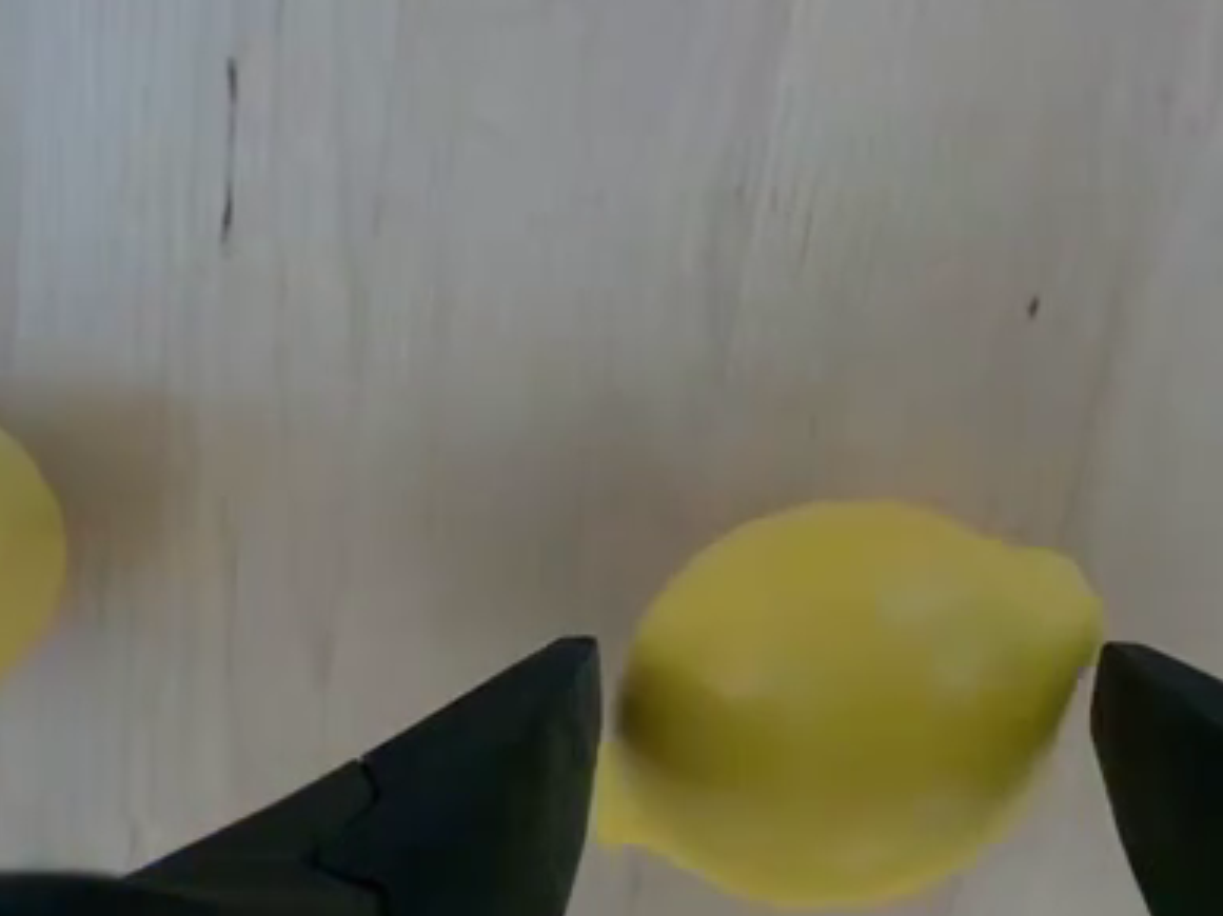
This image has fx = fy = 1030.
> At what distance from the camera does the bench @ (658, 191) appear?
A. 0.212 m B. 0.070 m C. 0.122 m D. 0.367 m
C
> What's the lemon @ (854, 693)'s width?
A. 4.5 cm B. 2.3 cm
A
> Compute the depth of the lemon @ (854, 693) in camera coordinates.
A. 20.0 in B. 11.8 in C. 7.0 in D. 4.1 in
D
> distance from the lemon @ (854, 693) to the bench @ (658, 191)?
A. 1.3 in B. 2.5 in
B
